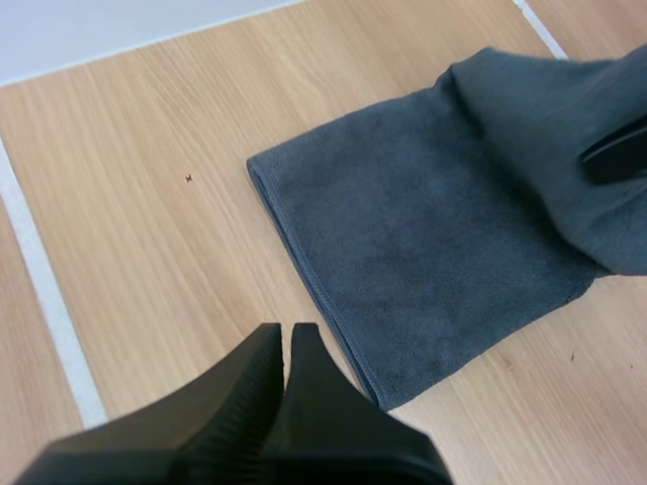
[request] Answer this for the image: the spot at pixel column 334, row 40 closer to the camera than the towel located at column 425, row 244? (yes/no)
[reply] no
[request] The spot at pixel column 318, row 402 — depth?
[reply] Approximately 7.1 cm.
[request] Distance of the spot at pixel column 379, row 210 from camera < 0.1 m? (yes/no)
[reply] no
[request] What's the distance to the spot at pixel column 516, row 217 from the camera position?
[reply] It's 28.1 cm away.
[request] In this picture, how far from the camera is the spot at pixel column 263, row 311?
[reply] Depth: 25.1 cm.
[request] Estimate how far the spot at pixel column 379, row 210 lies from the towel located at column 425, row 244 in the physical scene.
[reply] That's roughly 3.9 cm.
